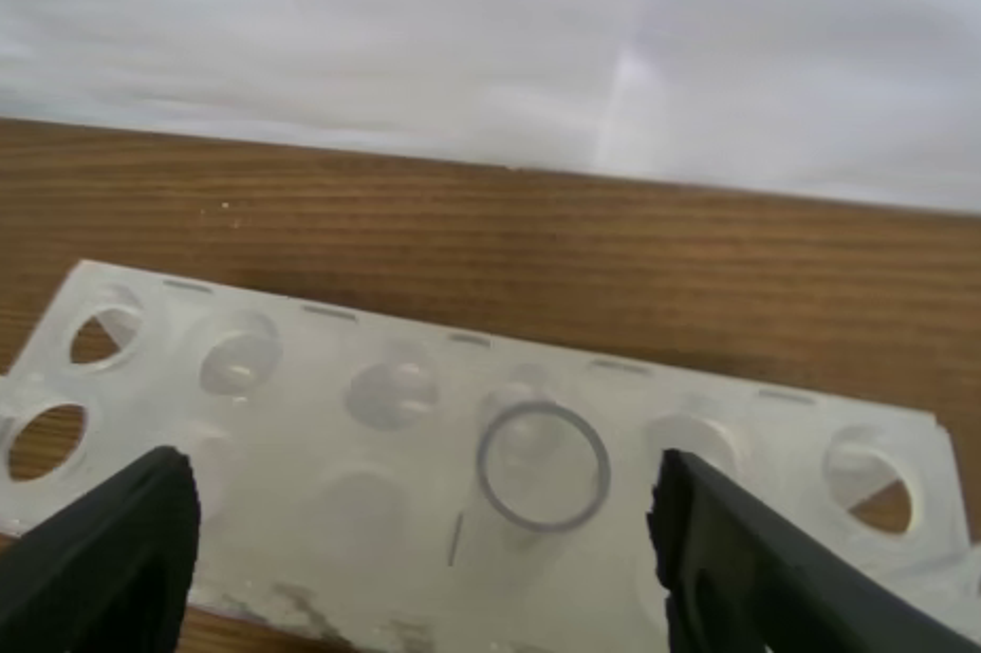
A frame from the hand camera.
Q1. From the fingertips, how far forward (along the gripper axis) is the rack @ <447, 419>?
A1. 3.1 centimeters

